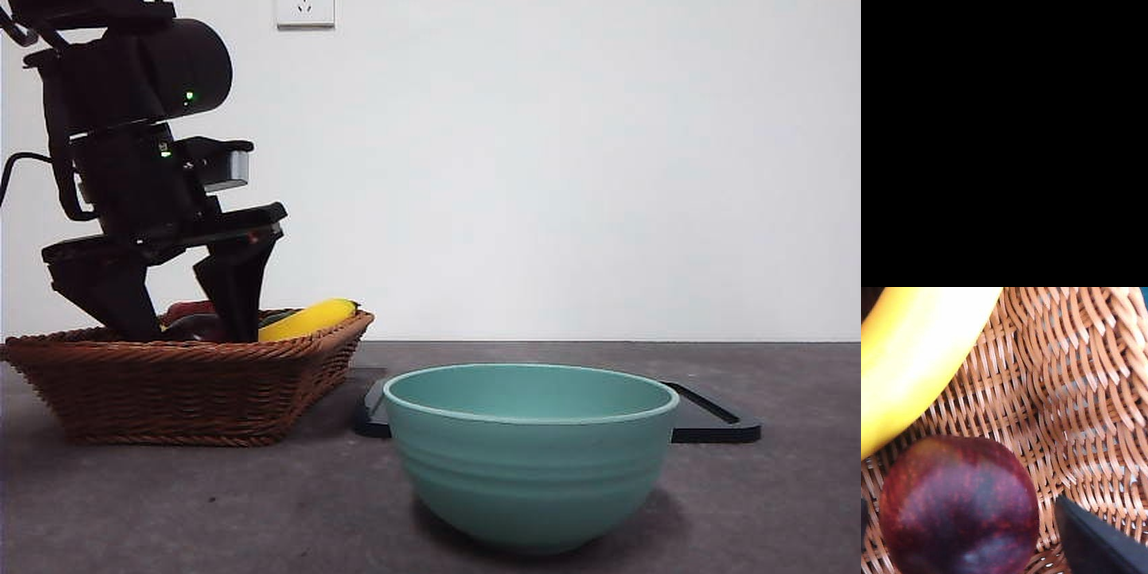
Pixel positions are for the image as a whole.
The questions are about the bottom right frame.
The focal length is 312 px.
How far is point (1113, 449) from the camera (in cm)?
13.6
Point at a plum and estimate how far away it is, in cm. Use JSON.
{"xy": [959, 515], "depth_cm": 9.8}
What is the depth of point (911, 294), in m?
0.118
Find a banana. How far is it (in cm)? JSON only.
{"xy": [868, 382], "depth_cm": 11.8}
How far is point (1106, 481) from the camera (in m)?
0.144
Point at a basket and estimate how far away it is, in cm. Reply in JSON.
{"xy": [1081, 403], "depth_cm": 14.4}
